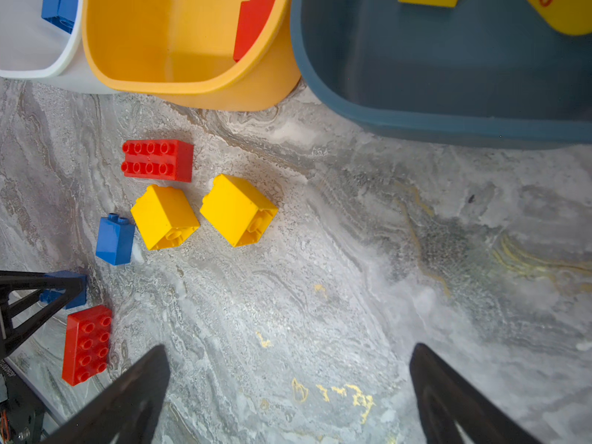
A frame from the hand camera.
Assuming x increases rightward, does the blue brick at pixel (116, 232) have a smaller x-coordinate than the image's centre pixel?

Yes

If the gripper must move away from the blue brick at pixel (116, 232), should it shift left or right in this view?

Right

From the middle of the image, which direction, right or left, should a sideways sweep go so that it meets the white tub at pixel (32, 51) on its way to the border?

Left

